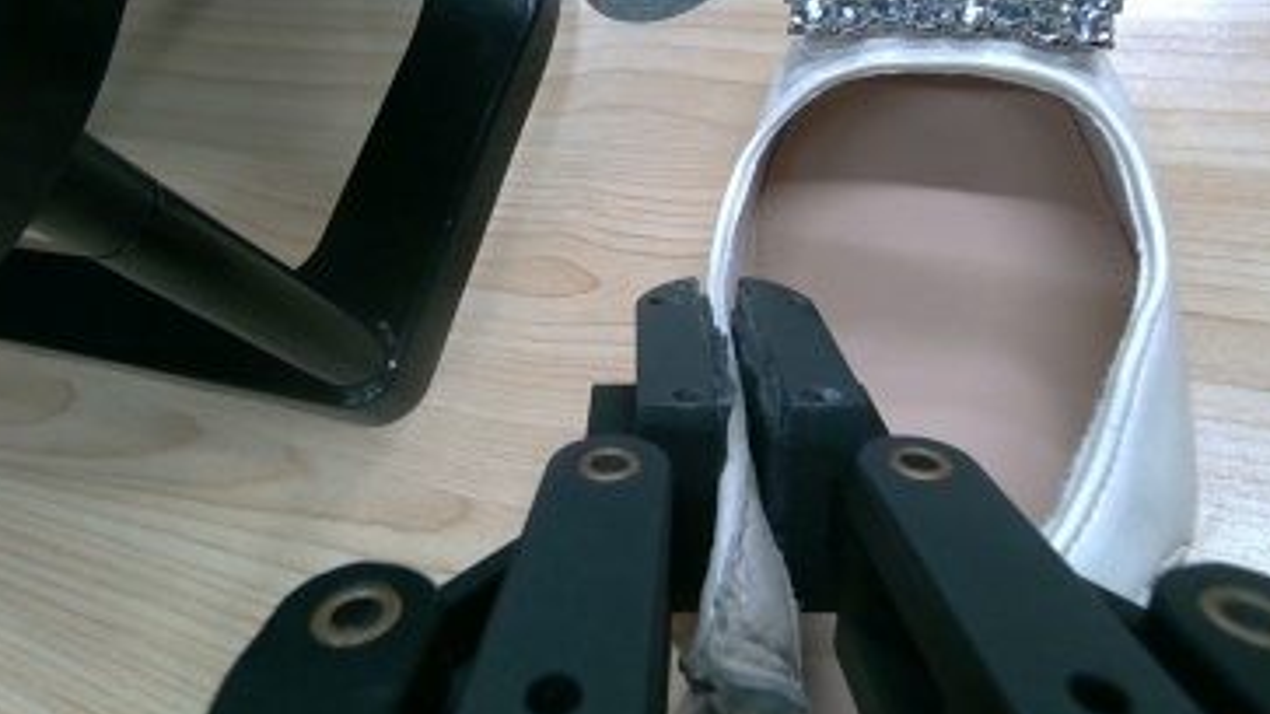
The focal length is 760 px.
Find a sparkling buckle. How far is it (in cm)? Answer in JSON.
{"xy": [1061, 19], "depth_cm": 11.8}
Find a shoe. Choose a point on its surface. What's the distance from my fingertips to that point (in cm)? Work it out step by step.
Where the fingertips would meet: pixel (715, 362), depth ≈ 11.2 cm
Shoe: pixel (942, 204), depth ≈ 16.2 cm
Forward = object depth - fingertip depth = 16.2 - 11.2 = 5.0 cm
Right of the fingertips ≈ 5.3 cm
Down from the fingertips ≈ -3.0 cm
Straight-line distance = √(forward² + right² + down²) = √(5.0² + 5.3² + (-3.0)²) = 7.9 cm
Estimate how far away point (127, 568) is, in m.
0.187
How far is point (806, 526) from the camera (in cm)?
8.2
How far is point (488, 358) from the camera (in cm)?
18.3
